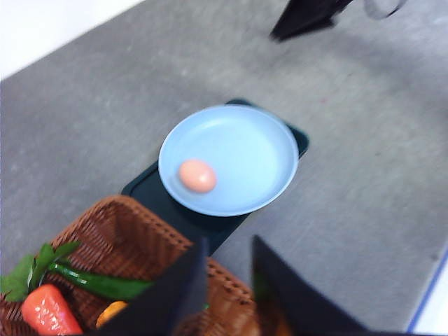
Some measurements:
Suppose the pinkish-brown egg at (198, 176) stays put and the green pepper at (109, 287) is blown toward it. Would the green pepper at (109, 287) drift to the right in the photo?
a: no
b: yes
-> b
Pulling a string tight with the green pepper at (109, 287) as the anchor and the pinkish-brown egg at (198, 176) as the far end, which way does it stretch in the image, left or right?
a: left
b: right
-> b
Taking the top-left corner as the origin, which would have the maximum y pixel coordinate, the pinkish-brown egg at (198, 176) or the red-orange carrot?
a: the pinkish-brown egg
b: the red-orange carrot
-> b
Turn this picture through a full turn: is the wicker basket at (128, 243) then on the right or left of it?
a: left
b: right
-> a
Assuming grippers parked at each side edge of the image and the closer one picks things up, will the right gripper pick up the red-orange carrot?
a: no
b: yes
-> a
